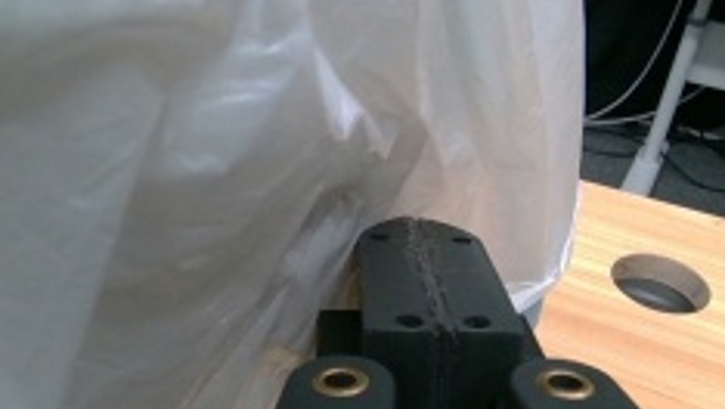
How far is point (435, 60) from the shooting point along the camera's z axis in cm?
12.6

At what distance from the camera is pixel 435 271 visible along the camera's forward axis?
0.324ft

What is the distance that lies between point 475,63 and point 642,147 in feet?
5.983

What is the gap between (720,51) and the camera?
1.596m

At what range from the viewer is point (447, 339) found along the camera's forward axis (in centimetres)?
8.0

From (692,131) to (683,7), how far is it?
0.359 metres

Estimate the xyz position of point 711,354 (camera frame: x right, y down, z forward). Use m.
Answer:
(0.162, 0.070, 0.308)

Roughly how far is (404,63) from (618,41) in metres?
1.911

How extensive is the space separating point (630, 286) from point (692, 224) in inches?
3.28

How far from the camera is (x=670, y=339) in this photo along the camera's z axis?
316 mm

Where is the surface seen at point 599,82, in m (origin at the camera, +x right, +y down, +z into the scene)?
(0.667, -0.342, 1.929)

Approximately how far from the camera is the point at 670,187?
168.5cm

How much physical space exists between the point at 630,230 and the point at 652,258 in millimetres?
27

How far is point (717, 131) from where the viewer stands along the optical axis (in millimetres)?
1902

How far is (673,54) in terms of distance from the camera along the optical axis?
1773mm

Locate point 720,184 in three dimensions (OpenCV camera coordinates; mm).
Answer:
(901, -49, 1704)

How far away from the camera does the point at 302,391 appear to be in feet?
0.231
